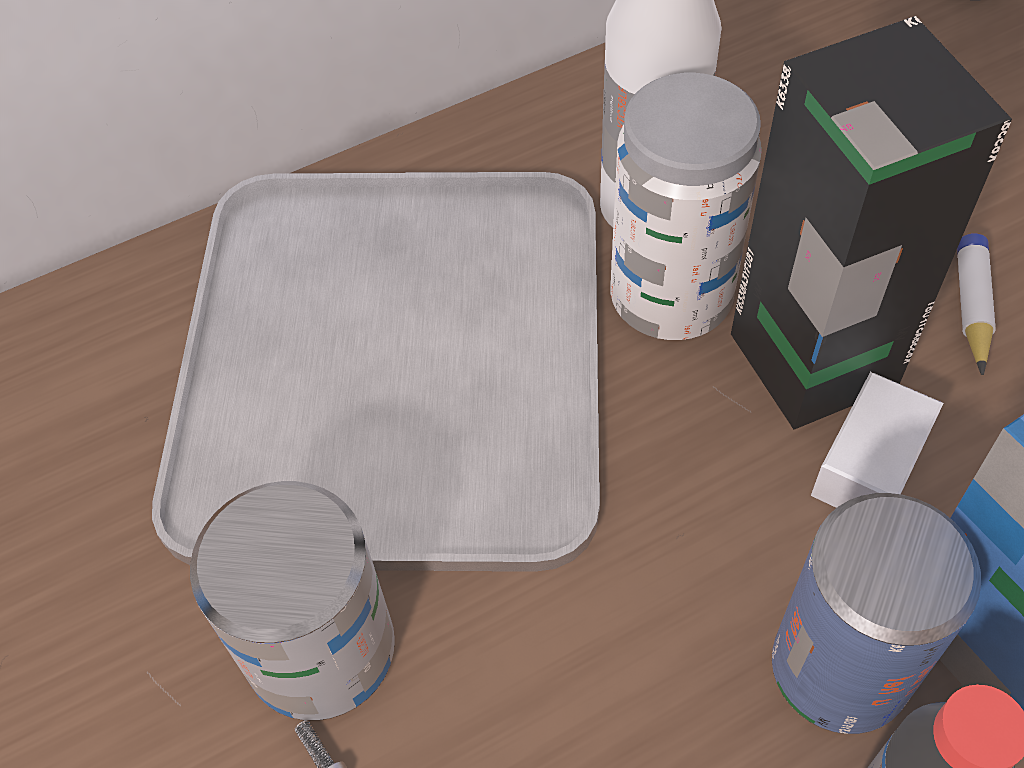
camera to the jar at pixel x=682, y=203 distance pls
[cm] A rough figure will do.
approximately 59 cm
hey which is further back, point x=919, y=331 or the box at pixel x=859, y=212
point x=919, y=331
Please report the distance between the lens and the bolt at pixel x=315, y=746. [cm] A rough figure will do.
approximately 56 cm
